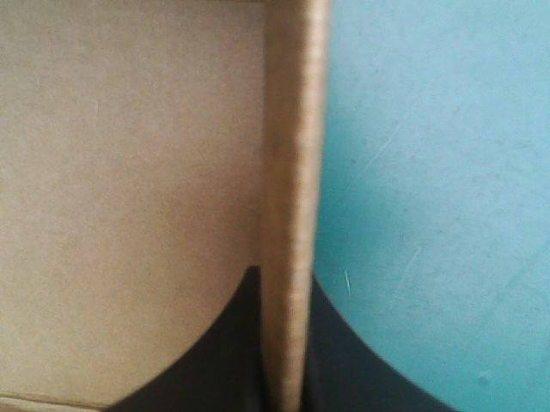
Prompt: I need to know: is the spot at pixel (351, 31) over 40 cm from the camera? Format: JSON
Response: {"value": false}

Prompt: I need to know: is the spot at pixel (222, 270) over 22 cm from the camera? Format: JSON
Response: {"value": false}

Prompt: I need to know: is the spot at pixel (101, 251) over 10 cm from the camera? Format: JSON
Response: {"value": true}

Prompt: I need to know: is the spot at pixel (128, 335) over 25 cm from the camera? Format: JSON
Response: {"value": false}

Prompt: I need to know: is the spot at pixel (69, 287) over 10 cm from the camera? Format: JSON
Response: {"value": true}

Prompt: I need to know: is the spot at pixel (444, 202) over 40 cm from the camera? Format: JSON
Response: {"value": false}

